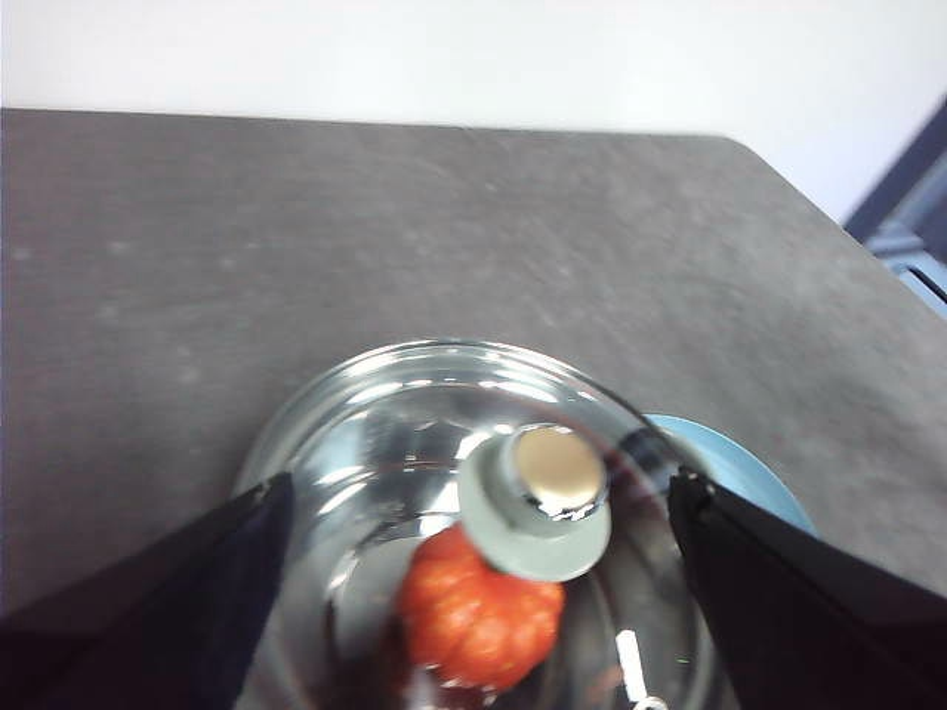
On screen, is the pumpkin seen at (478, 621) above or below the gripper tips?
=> below
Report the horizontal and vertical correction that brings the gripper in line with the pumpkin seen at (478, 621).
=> left by 0.3 centimetres, then down by 14.0 centimetres
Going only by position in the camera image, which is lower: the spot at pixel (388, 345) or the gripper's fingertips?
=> the gripper's fingertips
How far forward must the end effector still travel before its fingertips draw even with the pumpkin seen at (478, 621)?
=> 12.0 centimetres
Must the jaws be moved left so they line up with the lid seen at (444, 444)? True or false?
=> true
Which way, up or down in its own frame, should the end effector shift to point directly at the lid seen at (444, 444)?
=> down
